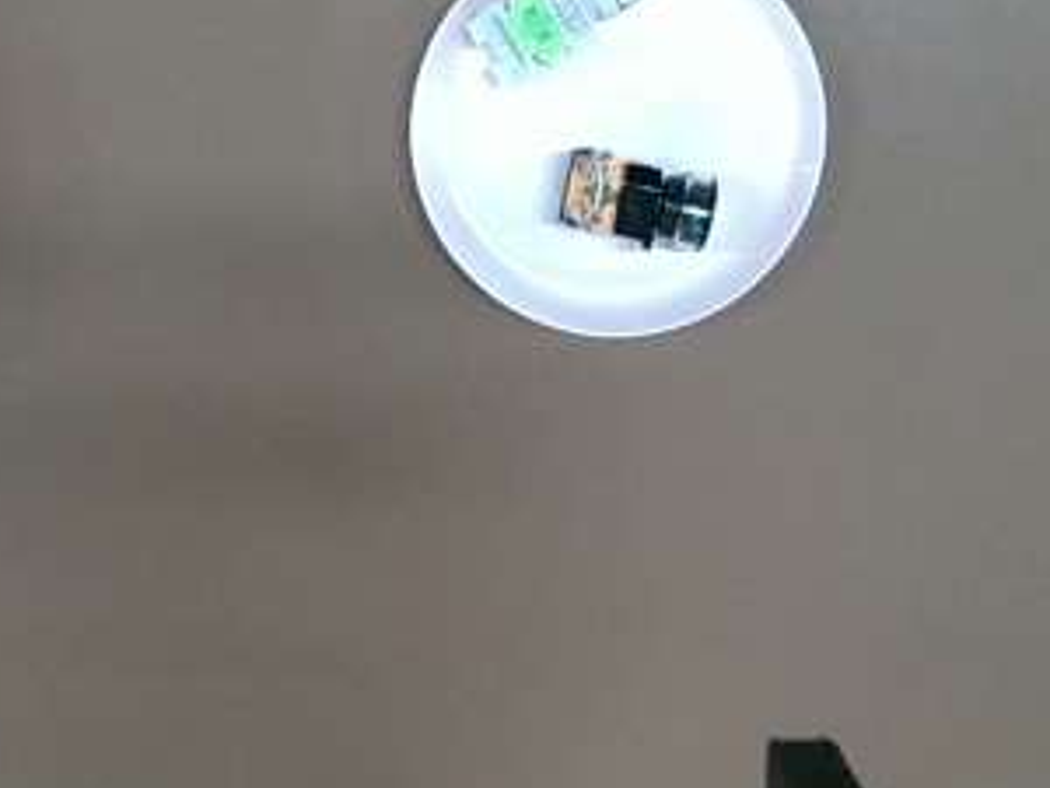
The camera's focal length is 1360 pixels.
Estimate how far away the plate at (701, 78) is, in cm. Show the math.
Actual size ≈ 18.5 cm
Edges: (411, 129), (824, 129)
Size in pixels = 824 - 411 = 413 px
Distance from the camera = focal length · actual size / size in pixels = 1360 · 18.5 / 413 = 60.9 cm
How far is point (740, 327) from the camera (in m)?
0.632
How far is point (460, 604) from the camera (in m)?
0.662
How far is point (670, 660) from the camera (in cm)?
66.0
